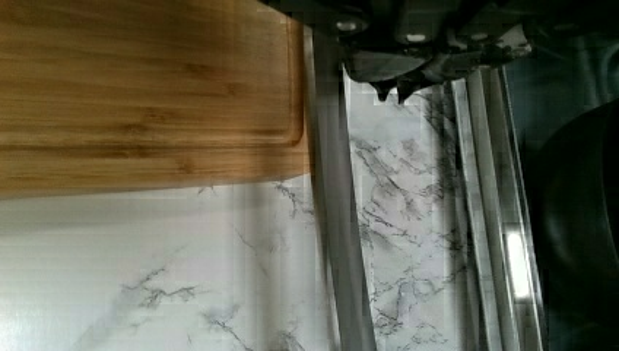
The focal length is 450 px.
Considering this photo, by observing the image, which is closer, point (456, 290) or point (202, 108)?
point (202, 108)

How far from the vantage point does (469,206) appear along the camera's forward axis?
31.8 cm

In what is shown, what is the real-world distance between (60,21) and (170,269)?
4.44 inches

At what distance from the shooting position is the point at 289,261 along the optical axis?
0.807 feet

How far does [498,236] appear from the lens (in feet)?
1.00

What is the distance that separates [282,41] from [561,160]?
0.671 feet

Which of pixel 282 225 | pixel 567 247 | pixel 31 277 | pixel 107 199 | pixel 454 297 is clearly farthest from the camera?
pixel 454 297

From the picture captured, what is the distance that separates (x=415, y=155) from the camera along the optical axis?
12.81 inches

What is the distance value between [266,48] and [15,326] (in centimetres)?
16.4

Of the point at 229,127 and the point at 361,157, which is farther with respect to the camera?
the point at 361,157

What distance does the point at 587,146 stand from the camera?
0.29 metres

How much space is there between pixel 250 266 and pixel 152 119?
0.09 m

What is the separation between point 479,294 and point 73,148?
0.896 feet

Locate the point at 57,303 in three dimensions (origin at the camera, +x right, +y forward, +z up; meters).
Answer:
(-0.102, 0.179, -0.052)

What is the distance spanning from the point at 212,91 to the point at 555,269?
0.815 ft

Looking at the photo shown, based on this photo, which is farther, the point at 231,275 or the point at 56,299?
the point at 231,275

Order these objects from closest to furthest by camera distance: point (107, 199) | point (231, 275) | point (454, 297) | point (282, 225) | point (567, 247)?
point (107, 199) → point (231, 275) → point (282, 225) → point (567, 247) → point (454, 297)

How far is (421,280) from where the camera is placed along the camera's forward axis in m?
0.30

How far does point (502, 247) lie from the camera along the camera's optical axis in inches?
11.91

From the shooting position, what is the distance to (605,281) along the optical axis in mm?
275

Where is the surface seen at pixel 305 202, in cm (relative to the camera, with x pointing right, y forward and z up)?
(-0.6, 25.9, -1.8)

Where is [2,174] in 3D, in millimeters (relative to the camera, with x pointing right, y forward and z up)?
(-110, 157, -1)

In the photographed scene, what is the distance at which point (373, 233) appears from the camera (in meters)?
0.29
